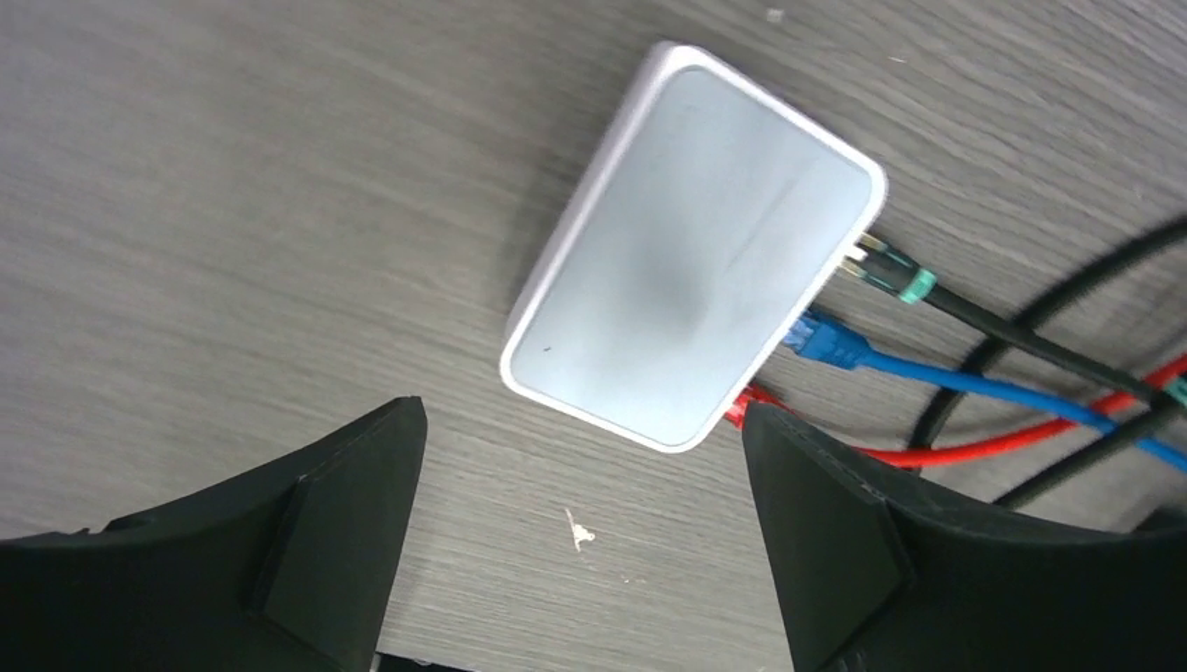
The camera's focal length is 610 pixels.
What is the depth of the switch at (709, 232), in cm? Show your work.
Actual size ≈ 10.3 cm
Edges: (605, 429), (780, 101)
Apparent size = √((780 − 605)² + (429 − 101)²) = 372 px
Depth = focal length × actual size ÷ apparent size = 610 × 10.3 ÷ 372 = 16.9 cm
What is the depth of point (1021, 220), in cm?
18.5
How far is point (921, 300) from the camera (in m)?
0.19
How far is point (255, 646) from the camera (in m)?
0.08
